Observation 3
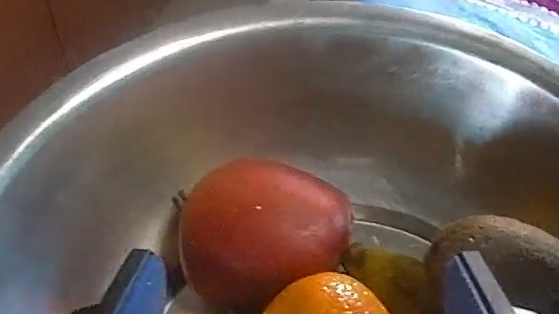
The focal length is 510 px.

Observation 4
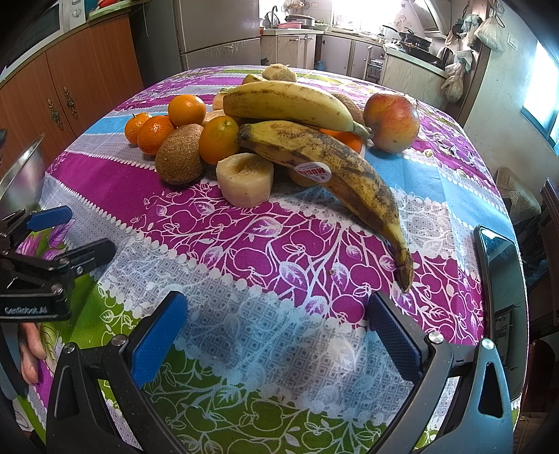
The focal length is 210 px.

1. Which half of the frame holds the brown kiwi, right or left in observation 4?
Left
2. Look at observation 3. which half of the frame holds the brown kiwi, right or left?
Right
